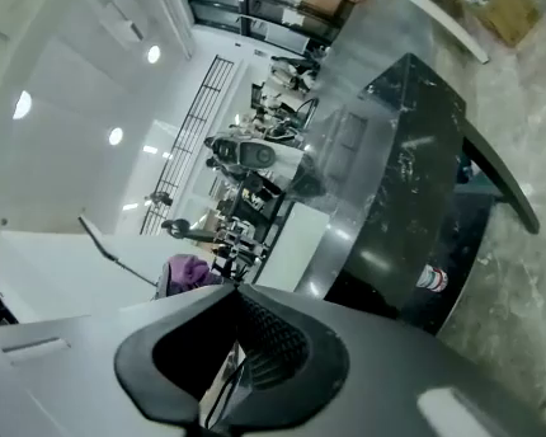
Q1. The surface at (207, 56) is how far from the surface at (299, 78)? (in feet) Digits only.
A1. 10.8

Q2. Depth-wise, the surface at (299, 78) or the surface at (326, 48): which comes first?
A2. surface at (326, 48)

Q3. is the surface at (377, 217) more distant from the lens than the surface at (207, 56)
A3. no

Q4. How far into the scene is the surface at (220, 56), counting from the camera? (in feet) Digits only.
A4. 16.4

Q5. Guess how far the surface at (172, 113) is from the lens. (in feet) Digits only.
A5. 17.0

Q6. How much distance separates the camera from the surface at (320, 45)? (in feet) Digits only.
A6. 12.8

